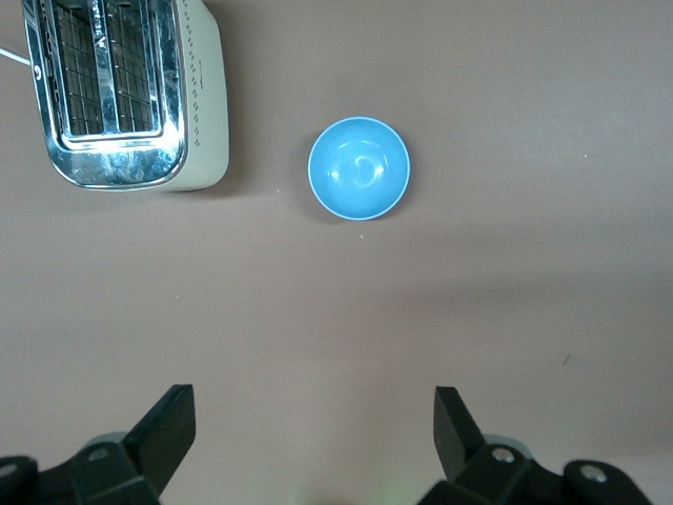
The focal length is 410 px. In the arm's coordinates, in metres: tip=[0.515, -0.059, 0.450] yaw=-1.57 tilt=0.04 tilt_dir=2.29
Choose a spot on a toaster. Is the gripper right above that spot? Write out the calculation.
Toaster: at (126, 92)
Going straight down, the gripper lands at: (341, 264)
Offset right in the picture ~ -0.219 m
Offset up in the picture ~ 0.211 m
Picture right, in the arm's axes = (cos(yaw), sin(yaw)) = (cos(-1.57), sin(-1.57)) = (0.001, -1.000)
Picture up, in the arm's axes = (-sin(yaw), cos(yaw)) = (1.000, 0.001)
Move = offset right * picture right + offset up * picture up = -0.219 * (0.001, -1.000) + 0.211 * (1.000, 0.001) = (0.211, 0.219) m
New position = tip + move = (0.515, -0.059) + (0.211, 0.219) = (0.726, 0.160) m
Length of the move = sqrt(0.211**2 + 0.219**2) = 0.304 m
Lined up (within 0.02 m)? 0.304 >= 0.02, so no
